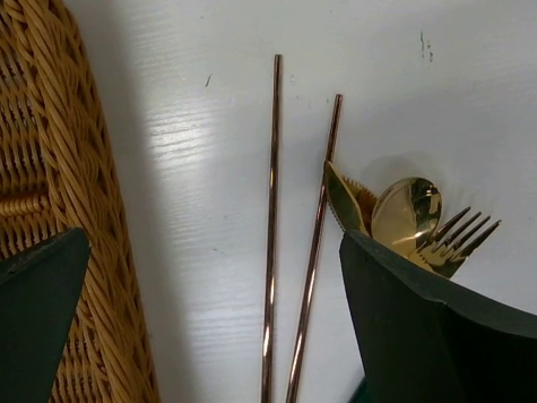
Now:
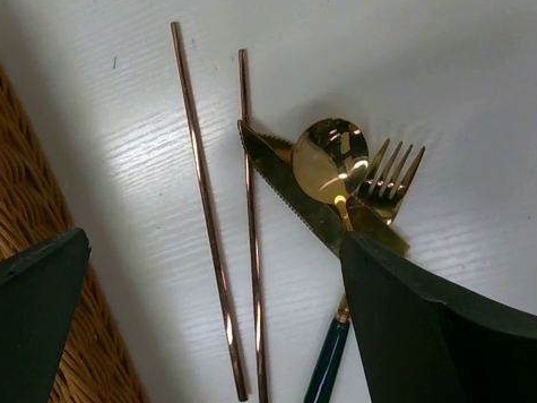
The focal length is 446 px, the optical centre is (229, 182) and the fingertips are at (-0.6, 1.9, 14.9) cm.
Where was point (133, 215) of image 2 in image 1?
[192, 233]
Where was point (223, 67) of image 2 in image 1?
[316, 107]
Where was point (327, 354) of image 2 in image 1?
out of view
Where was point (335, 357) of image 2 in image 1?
out of view
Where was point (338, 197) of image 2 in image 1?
[408, 252]
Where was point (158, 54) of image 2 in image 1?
[255, 82]
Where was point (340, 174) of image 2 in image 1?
[418, 232]
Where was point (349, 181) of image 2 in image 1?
[420, 239]
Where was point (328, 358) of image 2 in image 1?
out of view
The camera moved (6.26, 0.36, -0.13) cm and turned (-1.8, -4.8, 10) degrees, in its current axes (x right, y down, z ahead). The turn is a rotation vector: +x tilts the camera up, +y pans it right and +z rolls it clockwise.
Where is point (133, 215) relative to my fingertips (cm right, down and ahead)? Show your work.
Match in image 1: (192, 233)
Lens distortion: small
With the camera's turn undone = (192, 233) rotated by (1.8, 4.8, -10) degrees = (237, 221)
Shift in x = 237 - 133 = 104 px
Pixels from centre = 237 - 229 = 8 px
Depth = (focal length × move right - pixels from centre × move ahead) / shift = (446 × 6.26 - 8 × (-0.13)) / 104 = (2791.96 - (-1.04)) / 104 = 2793 / 104 = 26.9 cm
Right of the camera = (x - centre x) × depth / focal length = (133 - 229) × 26.9 / 446 = -5.8 cm
Down from the camera = (y - centre y) × depth / focal length = (215 - 182) × 26.9 / 446 = 2.0 cm
Offset = (right, down, depth) - fingertips = (-5.8, 2.0, 26.9) - (-0.6, 1.9, 14.9) = (-5.2, 0.1, 12.0) cm
Would closing now pinch that exact spot? no
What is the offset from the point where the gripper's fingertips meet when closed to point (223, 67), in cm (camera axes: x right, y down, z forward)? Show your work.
Match in image 1: (316, 107)
Lens distortion: small
With the camera's turn undone = (316, 107) rotated by (1.8, 4.8, -10) degrees = (340, 73)
Shift in x = 340 - 223 = 117 px
Pixels from centre = 340 - 229 = 111 px
Depth = (focal length × move right - pixels from centre × move ahead) / shift = (446 × 6.26 - 111 × (-0.13)) / 117 = (2791.96 - (-14.43)) / 117 = 2806.39 / 117 = 24.0 cm
Right of the camera = (x - centre x) × depth / focal length = (223 - 229) × 24.0 / 446 = -0.3 cm
Down from the camera = (y - centre y) × depth / focal length = (67 - 182) × 24.0 / 446 = -6.2 cm
Offset = (right, down, depth) - fingertips = (-0.3, -6.2, 24.0) - (-0.6, 1.9, 14.9) = (0.3, -8.1, 9.1) cm
Would closing now pinch that exact spot? no
